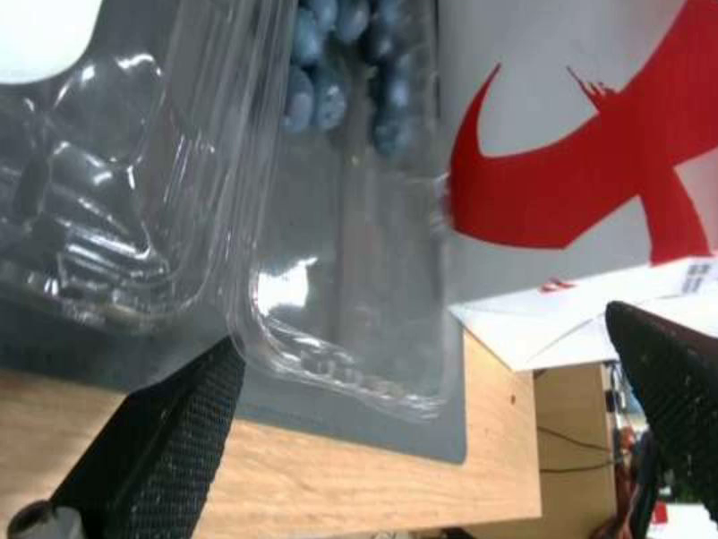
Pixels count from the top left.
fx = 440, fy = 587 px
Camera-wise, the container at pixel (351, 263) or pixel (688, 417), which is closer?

pixel (688, 417)

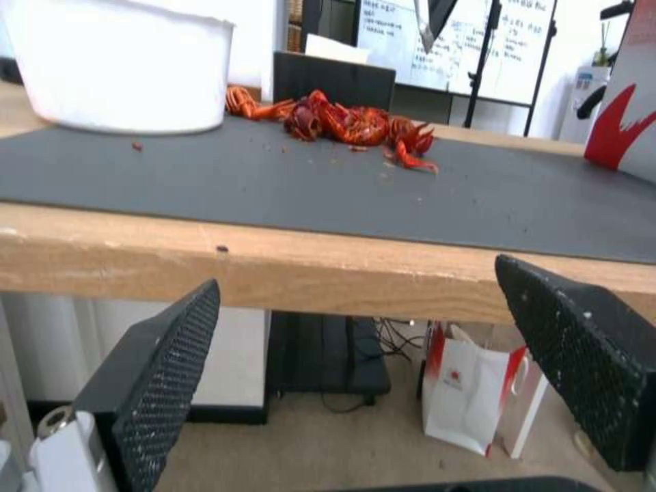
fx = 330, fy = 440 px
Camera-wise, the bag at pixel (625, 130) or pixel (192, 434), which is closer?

bag at pixel (625, 130)

